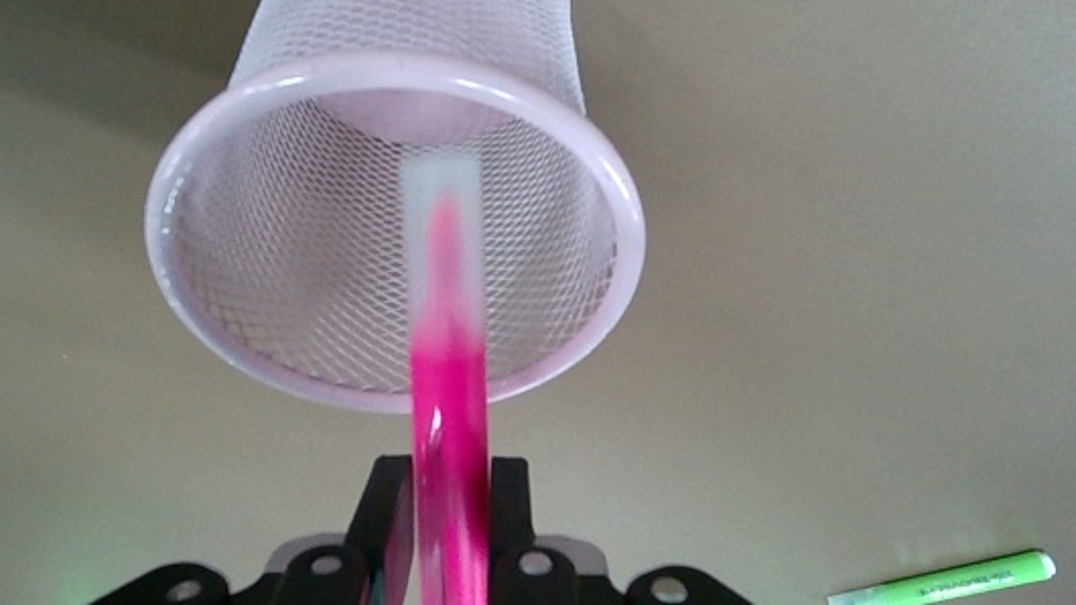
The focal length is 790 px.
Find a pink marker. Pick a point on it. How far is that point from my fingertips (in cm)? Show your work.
Where the fingertips would meet: pixel (448, 505), depth ≈ 16.4 cm
Pink marker: pixel (449, 380), depth ≈ 14.3 cm
Forward = object depth - fingertip depth = 14.3 - 16.4 = -2.1 cm
Right of the fingertips ≈ 0.2 cm
Down from the fingertips ≈ -3.1 cm
Distance = √(forward² + right² + down²) = √((-2.1)² + 0.2² + (-3.1)²) = 3.7 cm
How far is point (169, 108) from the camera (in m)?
0.232
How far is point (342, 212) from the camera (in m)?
0.207
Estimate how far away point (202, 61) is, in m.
0.223
